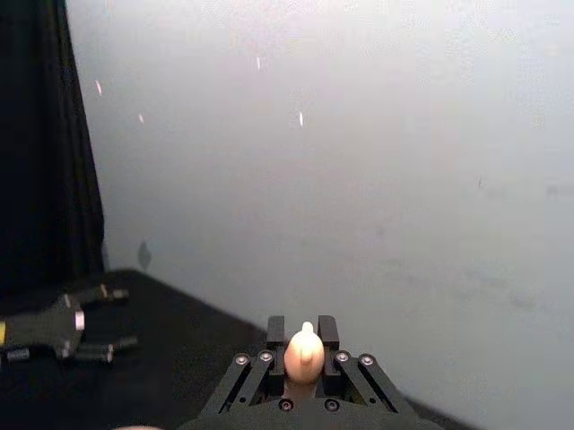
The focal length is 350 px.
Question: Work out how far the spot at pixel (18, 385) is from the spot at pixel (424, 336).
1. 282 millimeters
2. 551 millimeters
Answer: 2. 551 millimeters

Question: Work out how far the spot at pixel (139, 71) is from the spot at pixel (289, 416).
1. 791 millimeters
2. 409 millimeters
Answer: 1. 791 millimeters

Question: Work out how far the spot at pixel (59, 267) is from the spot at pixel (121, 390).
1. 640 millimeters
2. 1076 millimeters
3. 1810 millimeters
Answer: 1. 640 millimeters

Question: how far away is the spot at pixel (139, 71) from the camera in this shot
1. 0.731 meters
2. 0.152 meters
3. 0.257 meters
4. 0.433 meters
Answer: 1. 0.731 meters

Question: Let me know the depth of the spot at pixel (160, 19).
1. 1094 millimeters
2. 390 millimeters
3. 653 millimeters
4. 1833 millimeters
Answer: 3. 653 millimeters

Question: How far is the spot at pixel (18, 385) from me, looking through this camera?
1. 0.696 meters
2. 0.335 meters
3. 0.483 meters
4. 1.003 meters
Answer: 3. 0.483 meters

